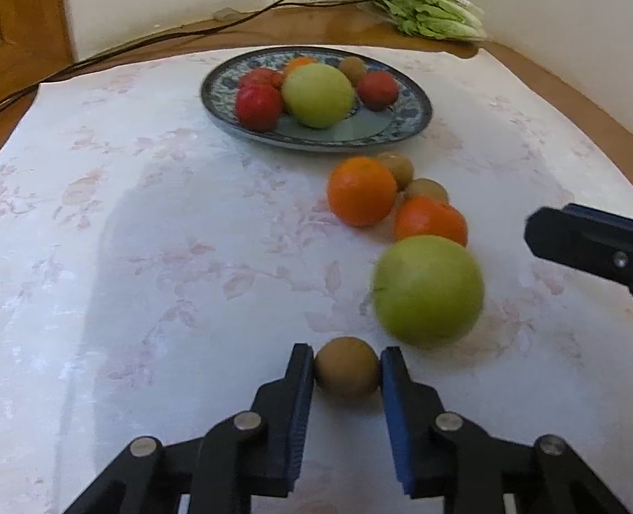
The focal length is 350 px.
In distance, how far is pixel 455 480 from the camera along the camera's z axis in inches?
2.26

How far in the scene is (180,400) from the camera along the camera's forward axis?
11.7 cm

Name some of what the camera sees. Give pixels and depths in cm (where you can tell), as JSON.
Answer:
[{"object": "blue patterned plate", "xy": [403, 130]}, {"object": "slightly blurred green apple", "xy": [428, 291], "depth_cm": 11.2}, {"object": "brown kiwi", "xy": [348, 375], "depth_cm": 10.8}]

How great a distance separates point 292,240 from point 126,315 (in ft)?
0.287

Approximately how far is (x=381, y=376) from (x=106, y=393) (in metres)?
0.109

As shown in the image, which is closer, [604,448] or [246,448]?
[246,448]

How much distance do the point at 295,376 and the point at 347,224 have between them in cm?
9.9

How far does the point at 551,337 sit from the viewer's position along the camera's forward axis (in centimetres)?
14.8

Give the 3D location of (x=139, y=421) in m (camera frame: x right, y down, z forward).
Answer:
(-0.069, 0.062, 0.110)

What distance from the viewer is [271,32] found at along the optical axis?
0.389 m

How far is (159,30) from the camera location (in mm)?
391

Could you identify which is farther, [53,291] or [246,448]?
[53,291]

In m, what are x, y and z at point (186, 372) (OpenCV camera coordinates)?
(-0.052, 0.045, 0.125)

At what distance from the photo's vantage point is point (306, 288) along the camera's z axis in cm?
15.4

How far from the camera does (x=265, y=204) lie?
0.599 feet

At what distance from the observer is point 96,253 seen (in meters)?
0.153

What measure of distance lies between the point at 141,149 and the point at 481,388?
9.59 inches

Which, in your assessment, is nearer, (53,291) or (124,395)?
(124,395)
